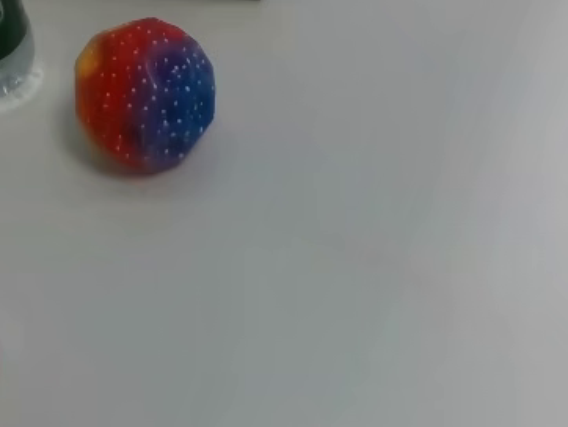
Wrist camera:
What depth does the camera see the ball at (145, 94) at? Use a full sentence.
Measured from the camera, the ball at (145, 94) is 42.1cm away.
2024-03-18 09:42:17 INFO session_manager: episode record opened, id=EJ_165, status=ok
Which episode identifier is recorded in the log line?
The recorded episode identifier is EJ_165.
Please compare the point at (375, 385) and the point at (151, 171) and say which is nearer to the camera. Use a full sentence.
Of the point at (375, 385) and the point at (151, 171), the shallower in depth is the point at (375, 385).
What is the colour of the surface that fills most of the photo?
Light grey.
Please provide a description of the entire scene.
A multicoloured ball with small pale dots rests on a plain, light grey surface towards the upper left. Part of a dark green and clear or whitish object is visible at the left edge, and a dark edge of something appears at the top. The remainder of the surface is bare.
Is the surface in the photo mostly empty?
Yes, mostly empty.
